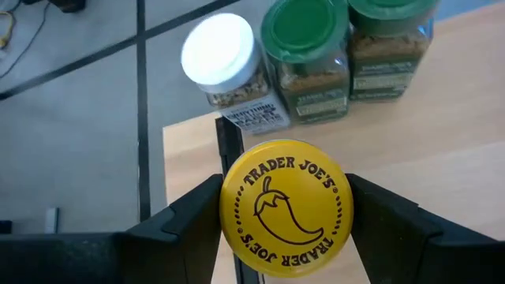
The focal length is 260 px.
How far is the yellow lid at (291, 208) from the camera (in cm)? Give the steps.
Physical span ≈ 4.5 cm
Edges: (220, 208), (353, 208)
Span in the image = 353 - 220 = 133 px
Distance from the camera = focal length · physical span / span in the image = 260 · 4.5 / 133 = 8.8 cm
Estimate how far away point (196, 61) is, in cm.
14.4
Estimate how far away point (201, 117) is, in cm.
43.5
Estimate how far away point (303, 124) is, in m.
0.217
